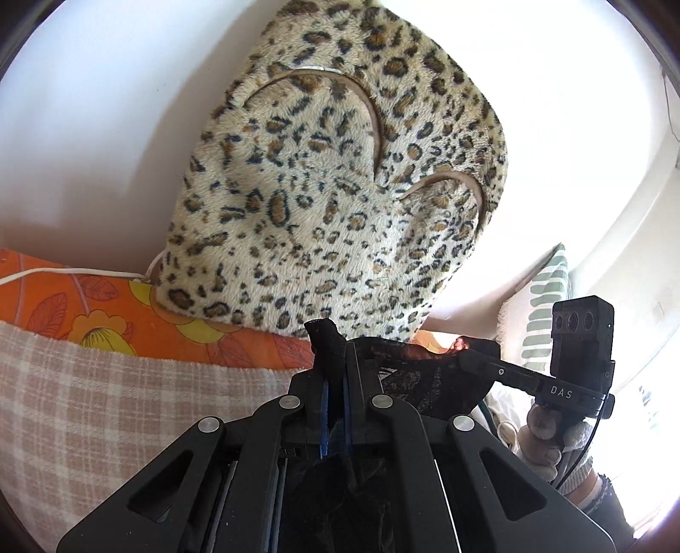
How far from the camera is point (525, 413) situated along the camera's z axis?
0.385 m

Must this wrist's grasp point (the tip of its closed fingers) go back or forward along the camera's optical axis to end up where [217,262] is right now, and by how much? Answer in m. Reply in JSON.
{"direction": "forward", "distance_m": 0.083}

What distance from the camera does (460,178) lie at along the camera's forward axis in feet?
0.865

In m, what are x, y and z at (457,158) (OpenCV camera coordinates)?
(0.137, -0.139, 0.247)

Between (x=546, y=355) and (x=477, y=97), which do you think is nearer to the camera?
(x=477, y=97)

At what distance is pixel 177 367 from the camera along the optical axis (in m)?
0.189

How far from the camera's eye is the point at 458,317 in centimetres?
74.5

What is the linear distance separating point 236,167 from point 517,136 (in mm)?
403

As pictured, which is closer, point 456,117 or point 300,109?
point 300,109

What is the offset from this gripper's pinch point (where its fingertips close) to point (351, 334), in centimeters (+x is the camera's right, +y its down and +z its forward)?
(2.0, 3.0, 19.3)

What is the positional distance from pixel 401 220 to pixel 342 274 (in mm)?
91

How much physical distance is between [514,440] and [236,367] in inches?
16.91

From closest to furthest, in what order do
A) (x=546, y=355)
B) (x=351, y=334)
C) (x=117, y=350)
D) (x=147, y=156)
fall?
1. (x=117, y=350)
2. (x=147, y=156)
3. (x=351, y=334)
4. (x=546, y=355)

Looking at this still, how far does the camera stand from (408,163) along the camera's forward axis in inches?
9.49

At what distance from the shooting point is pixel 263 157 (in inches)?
7.21

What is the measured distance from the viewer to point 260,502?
0.041 m

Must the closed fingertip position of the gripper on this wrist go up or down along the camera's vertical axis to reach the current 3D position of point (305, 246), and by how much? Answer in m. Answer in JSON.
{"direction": "up", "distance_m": 0.069}

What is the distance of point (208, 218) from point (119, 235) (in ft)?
0.585

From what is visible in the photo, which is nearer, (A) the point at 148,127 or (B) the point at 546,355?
(A) the point at 148,127

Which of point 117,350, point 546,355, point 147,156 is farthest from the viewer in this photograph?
point 546,355

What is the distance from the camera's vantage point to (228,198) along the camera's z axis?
0.646 feet

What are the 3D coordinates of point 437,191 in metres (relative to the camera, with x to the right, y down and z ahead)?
(0.113, -0.103, 0.264)

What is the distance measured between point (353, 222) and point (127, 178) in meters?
0.258

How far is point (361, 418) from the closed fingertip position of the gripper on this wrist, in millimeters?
57

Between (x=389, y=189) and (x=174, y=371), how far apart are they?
26.7 centimetres

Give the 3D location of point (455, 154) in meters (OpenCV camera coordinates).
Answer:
(0.132, -0.142, 0.242)

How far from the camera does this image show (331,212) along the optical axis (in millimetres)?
240
